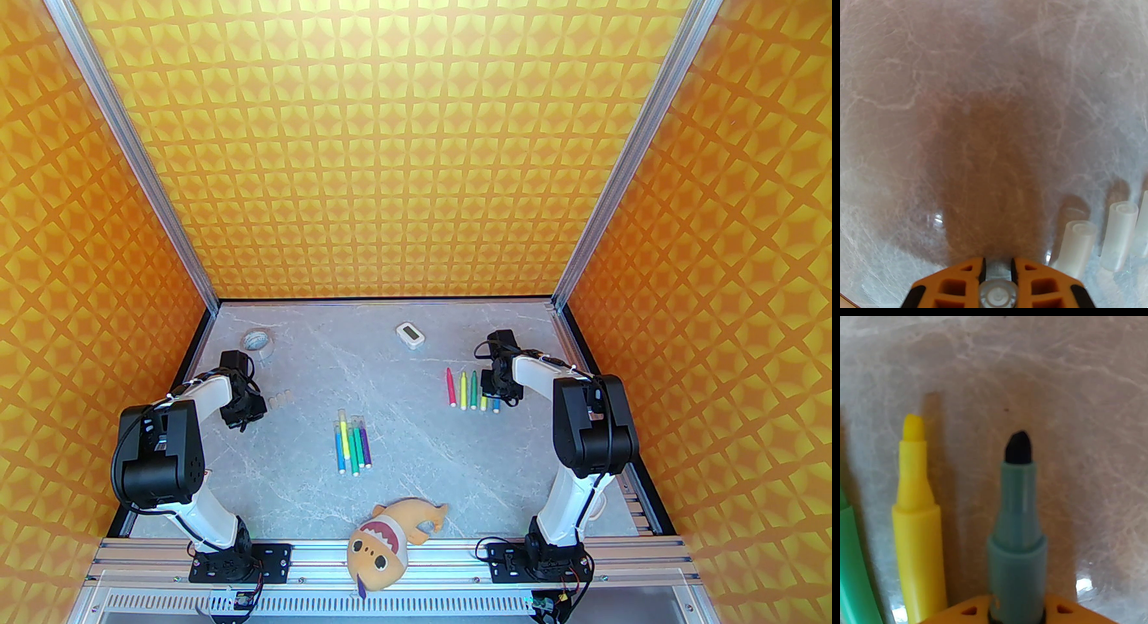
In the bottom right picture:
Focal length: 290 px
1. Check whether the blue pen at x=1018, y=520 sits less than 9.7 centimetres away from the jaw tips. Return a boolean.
True
